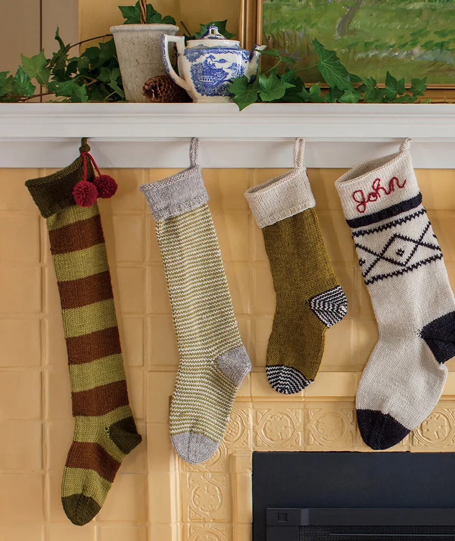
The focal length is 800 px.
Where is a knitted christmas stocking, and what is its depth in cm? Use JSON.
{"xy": [87, 340], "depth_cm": 169.7}
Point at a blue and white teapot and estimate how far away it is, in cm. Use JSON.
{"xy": [209, 64], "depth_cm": 153.7}
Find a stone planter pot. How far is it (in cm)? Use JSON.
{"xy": [140, 54], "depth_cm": 159.2}
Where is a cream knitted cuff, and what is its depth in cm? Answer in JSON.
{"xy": [378, 188], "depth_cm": 162.5}
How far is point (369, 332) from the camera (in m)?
1.737
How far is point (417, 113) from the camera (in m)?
1.564
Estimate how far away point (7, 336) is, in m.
1.755
